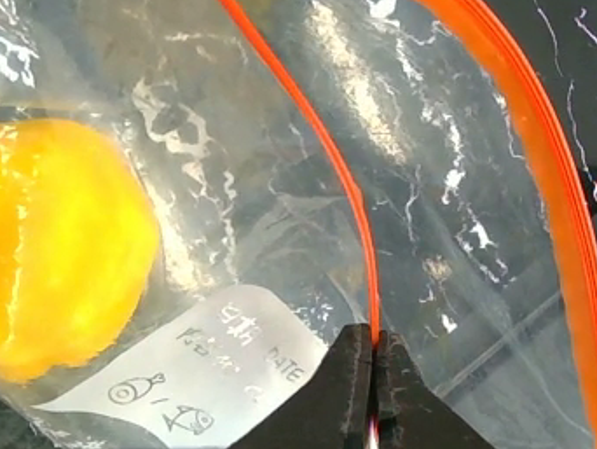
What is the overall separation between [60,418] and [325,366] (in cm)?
22.3

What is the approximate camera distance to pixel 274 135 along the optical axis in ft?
1.149

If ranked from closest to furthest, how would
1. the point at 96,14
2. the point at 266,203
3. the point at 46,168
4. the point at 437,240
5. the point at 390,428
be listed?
the point at 390,428, the point at 46,168, the point at 96,14, the point at 266,203, the point at 437,240

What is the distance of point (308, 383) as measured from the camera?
0.108 metres

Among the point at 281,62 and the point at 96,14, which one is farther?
the point at 281,62

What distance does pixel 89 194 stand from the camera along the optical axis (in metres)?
0.276

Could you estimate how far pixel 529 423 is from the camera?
0.426 m

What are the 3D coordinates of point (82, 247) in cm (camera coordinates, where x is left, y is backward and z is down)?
(8.1, -26.9, 0.9)

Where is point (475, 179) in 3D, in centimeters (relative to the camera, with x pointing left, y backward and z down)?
(-10.5, -39.5, -2.7)

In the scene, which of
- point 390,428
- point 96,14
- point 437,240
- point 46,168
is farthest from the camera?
point 437,240

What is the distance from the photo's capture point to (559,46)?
41.2 centimetres

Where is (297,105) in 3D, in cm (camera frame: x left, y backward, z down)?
(0.0, -35.4, -6.1)

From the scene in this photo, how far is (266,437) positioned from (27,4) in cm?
27.8

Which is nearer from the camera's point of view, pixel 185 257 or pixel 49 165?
pixel 49 165

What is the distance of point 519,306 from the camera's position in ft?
1.368

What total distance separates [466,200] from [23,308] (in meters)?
0.243

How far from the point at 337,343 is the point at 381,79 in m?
0.257

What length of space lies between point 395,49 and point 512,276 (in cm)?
15.7

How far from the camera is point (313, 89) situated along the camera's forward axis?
1.168 feet

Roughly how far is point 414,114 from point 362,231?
0.235 feet

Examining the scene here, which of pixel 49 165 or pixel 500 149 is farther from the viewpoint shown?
pixel 500 149

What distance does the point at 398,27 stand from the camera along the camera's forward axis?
365 mm

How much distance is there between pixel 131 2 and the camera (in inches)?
12.82
